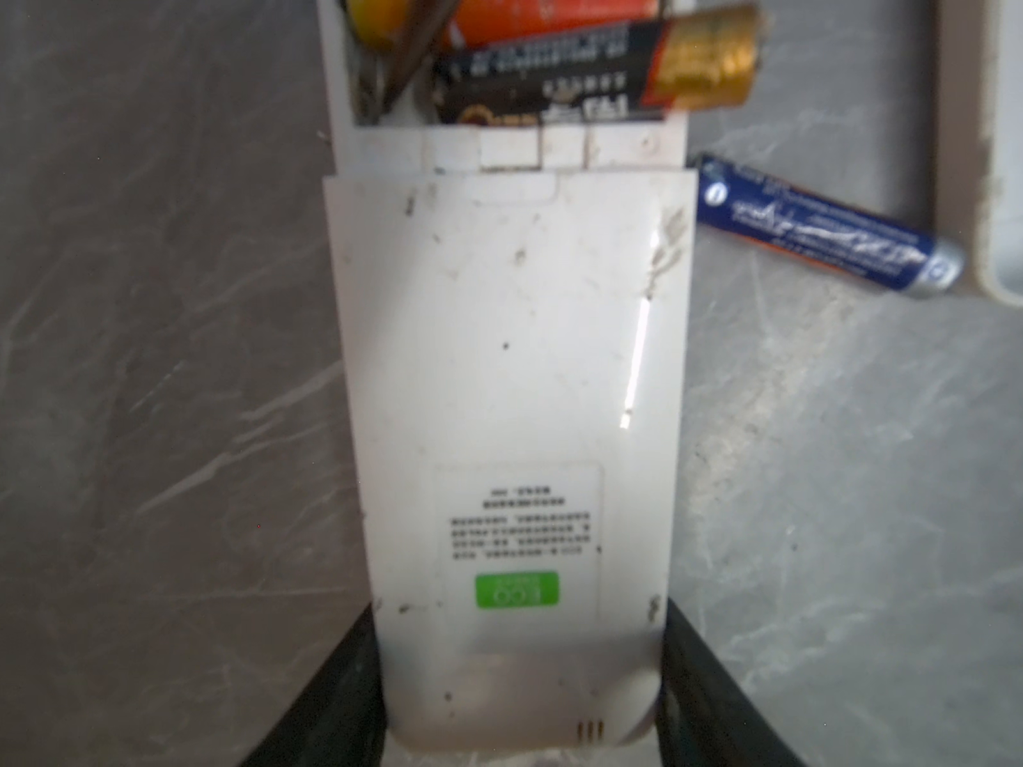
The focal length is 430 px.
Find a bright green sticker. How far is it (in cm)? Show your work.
Location: (506, 589)
Opposite edges: (475, 591), (559, 588)
Apparent size = √((559 - 475)² + (591 - 588)²) = 84 px
Actual size ≈ 1.5 cm
Depth = focal length × actual size / apparent size = 430 × 1.5 / 84 = 7.7 cm
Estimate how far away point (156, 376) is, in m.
0.098
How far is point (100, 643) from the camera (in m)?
0.119
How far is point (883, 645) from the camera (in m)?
0.092
